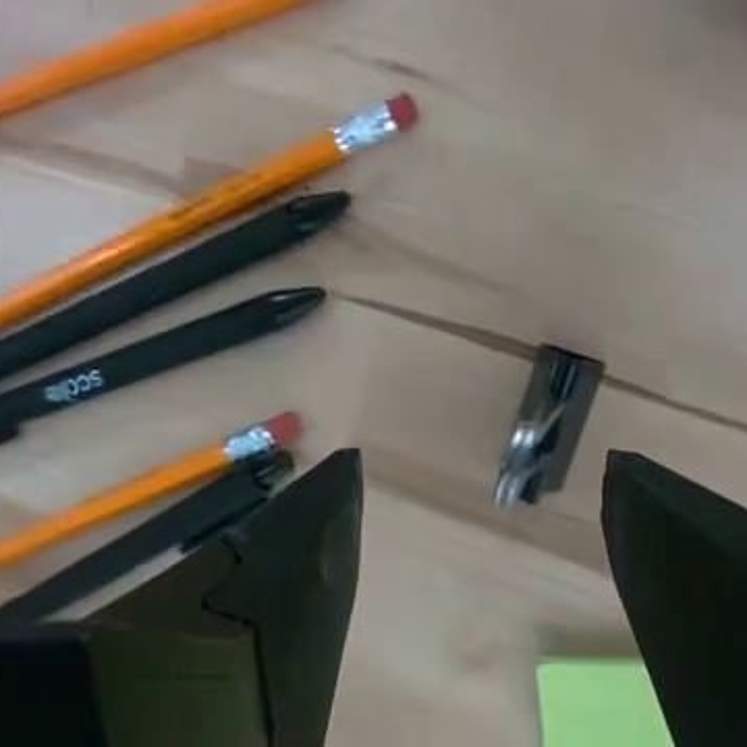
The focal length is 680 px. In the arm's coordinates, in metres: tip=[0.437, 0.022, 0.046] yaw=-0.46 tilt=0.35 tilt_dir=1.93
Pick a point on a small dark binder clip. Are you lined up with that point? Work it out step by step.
Small dark binder clip: at (542, 424)
Spot straight below the gripper: (530, 426)
Error right in the image ~ 0.003 m
Error up in the image ~ 0.000 m
Image right, in the arm's axes = (cos(yaw), sin(yaw)) = (cos(-0.46), sin(-0.46)) = (0.896, -0.444)
Image up, in the arm's axes = (-sin(yaw), cos(yaw)) = (0.444, 0.896)
Move = error right * image right + error up * image up = 0.003 * (0.896, -0.444) + 0.000 * (0.444, 0.896) = (0.003, -0.001) m
Goal = tip + move = (0.437, 0.022) + (0.003, -0.001) = (0.440, 0.021) m
Distance to move = sqrt(0.003**2 + (-0.001)**2) = 0.003 m
Lined up (within 0.02 m)? 0.003 < 0.02, so yes
